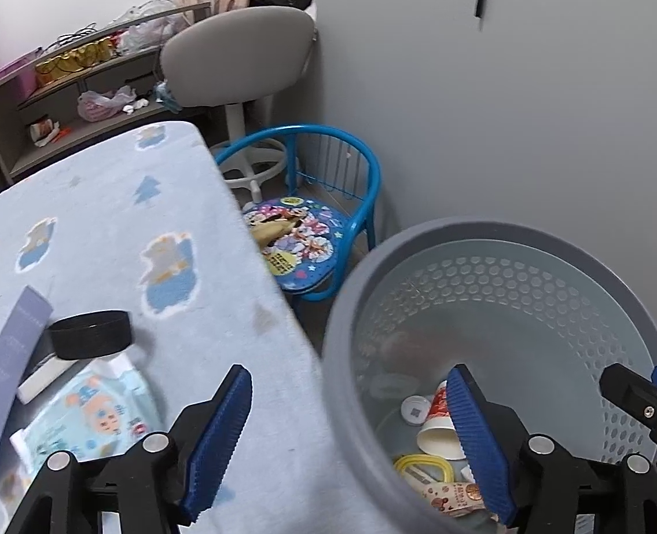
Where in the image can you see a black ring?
(90, 335)

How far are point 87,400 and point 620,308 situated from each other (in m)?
0.389

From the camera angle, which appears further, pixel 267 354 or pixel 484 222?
pixel 484 222

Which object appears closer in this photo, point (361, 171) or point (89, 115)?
point (361, 171)

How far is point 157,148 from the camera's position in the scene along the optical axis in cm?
42.2

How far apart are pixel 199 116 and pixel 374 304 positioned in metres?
1.428

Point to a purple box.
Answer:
(1, 381)

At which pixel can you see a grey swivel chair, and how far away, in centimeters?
(237, 53), 64.9 centimeters

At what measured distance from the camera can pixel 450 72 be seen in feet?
1.493

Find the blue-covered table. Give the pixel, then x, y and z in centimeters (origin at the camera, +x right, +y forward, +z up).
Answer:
(85, 255), at (-23.1, 28.2, 1.5)

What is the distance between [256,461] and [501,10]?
1.730ft

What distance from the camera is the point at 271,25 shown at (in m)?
0.628

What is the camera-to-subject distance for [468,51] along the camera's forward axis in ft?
1.332

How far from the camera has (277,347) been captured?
21.8 cm

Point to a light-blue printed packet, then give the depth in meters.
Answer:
(98, 417), 0.156 meters

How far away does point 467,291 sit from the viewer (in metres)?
0.313

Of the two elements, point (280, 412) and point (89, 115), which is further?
point (89, 115)

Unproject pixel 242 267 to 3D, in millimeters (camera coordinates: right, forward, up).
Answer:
(-65, 267, 0)

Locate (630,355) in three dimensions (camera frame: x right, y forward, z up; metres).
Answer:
(0.248, 0.208, -0.068)

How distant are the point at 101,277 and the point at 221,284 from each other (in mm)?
116

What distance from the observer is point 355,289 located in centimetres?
21.9

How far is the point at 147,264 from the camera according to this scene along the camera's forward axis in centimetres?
27.1
